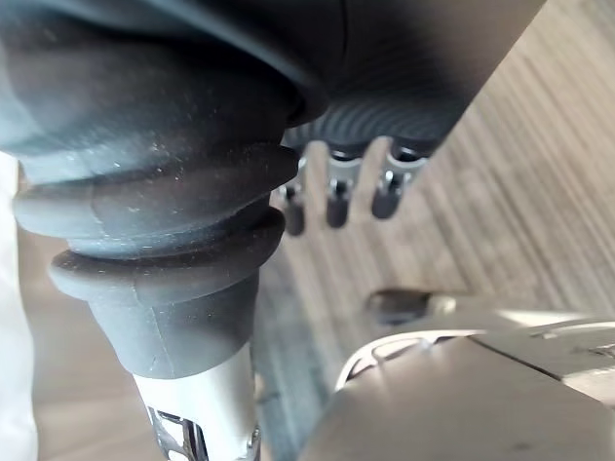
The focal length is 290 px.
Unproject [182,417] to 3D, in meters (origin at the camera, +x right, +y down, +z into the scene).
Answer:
(-0.030, 0.046, 0.069)

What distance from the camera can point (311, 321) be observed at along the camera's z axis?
582 mm

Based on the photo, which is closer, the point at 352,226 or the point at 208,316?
the point at 208,316

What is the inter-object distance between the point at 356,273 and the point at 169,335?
0.54 m

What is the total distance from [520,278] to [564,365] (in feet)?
1.64

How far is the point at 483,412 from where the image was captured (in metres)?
0.07

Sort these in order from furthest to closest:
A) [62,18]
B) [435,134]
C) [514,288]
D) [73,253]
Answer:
[514,288] > [435,134] > [73,253] > [62,18]

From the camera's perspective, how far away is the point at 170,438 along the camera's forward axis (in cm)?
7.3

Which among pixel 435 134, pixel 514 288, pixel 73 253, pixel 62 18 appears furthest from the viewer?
pixel 514 288

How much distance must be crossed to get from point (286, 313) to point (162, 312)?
55.9 cm

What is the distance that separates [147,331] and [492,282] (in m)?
0.58

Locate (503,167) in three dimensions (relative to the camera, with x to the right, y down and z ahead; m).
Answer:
(0.364, -0.117, 0.561)

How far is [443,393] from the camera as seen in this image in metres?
0.09

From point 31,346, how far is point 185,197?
0.28 metres

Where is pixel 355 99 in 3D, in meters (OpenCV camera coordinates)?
(0.011, -0.031, 0.071)

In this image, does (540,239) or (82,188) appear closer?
(82,188)

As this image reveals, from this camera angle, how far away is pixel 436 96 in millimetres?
75

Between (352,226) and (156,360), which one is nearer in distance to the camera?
(156,360)

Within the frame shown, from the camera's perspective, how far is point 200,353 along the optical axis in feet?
0.22

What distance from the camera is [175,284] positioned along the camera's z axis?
0.178 feet

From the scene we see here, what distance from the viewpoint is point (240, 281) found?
0.06 metres

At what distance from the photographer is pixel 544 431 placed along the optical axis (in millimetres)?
66

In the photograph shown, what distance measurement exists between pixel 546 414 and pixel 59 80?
115 mm
